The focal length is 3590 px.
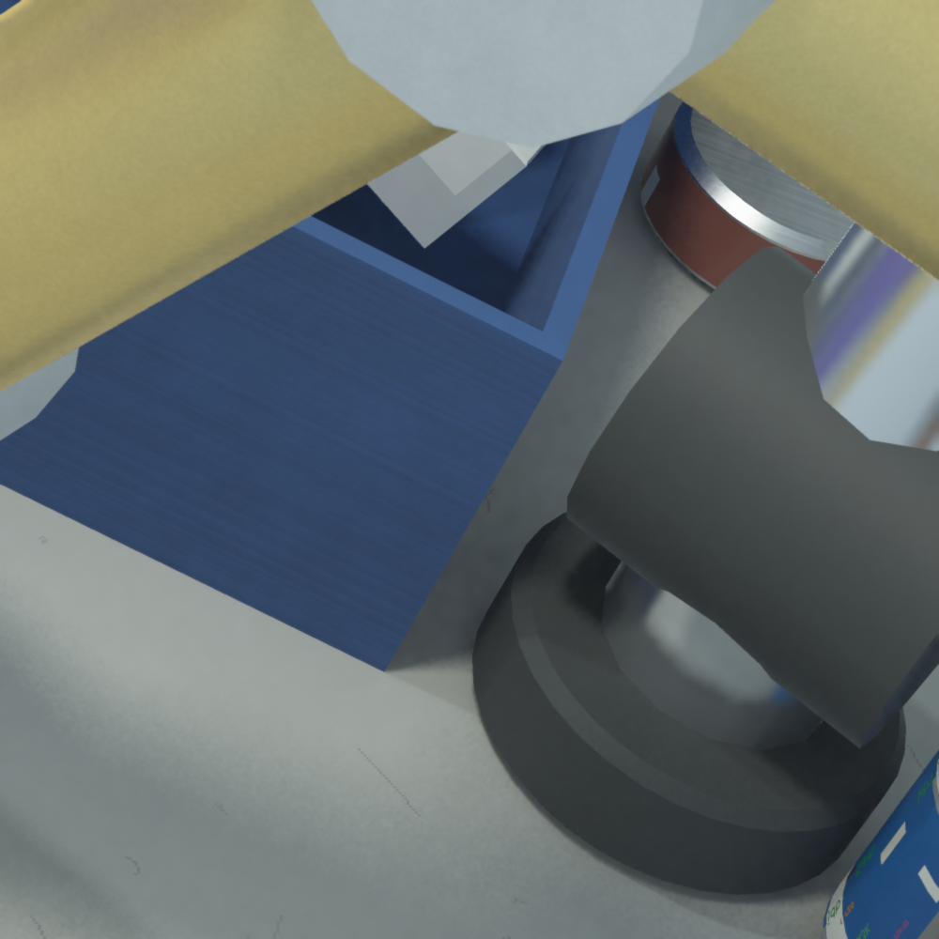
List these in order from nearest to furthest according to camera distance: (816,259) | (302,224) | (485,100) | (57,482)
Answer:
(485,100) < (302,224) < (57,482) < (816,259)

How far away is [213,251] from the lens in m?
0.686

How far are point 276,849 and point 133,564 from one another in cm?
9.7

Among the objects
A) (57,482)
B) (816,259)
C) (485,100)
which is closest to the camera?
(485,100)

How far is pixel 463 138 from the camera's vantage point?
3.368 ft

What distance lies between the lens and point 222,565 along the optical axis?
3.166ft

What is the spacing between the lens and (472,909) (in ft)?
3.033

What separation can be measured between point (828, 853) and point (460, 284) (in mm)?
233

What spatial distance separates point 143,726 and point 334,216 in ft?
0.771

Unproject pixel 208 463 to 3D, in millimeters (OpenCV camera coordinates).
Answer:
(-69, -2, 945)

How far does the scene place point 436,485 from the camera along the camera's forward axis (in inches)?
36.71

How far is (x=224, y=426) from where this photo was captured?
93.7cm

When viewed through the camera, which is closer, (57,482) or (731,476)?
(731,476)

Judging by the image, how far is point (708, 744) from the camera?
0.952 meters

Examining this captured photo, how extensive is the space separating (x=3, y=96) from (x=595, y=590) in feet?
1.108

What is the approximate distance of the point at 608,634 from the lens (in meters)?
0.965

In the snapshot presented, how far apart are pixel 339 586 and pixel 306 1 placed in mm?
351

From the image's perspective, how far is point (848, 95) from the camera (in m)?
0.621

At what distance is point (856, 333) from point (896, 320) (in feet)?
0.037

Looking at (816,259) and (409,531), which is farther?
(816,259)

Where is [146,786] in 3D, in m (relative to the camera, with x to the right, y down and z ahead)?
(-0.082, 0.080, 0.909)

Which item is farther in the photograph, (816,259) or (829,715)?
(816,259)

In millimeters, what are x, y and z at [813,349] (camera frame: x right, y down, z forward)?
(87, -30, 909)
